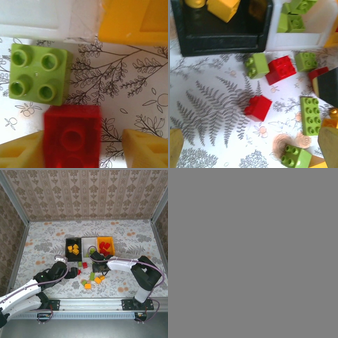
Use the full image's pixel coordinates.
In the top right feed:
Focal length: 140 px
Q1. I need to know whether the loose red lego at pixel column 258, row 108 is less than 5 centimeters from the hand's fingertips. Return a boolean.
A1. False

